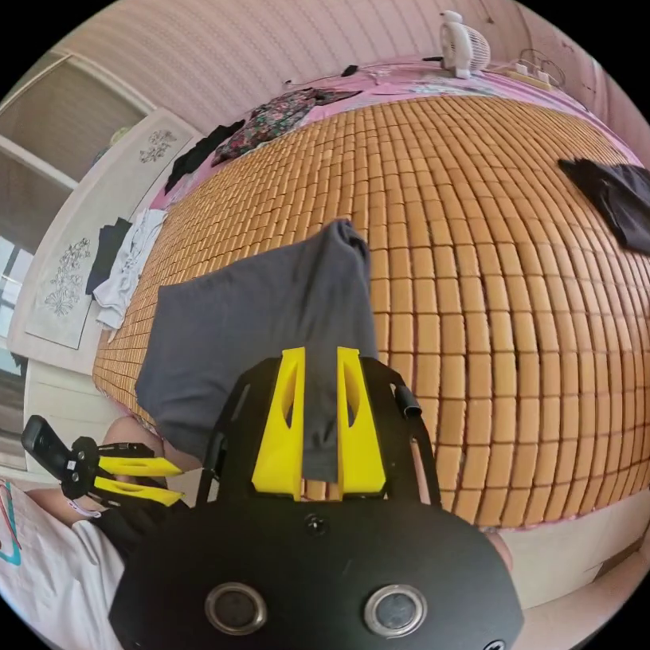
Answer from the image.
Seen from the camera, pixel (x=460, y=436) lies further off than pixel (x=336, y=516) by about 11.4 centimetres.
Measured from the camera, pixel (x=339, y=320) is 22.6 centimetres away.
The camera is separated from pixel (x=336, y=508) by 4.3 centimetres.
From where the picture was taken, pixel (x=509, y=403) is about 14.6 centimetres away.
The depth at pixel (x=319, y=349) is 22.6 centimetres.
The distance between the lens and pixel (x=275, y=186) is 42.5 centimetres.
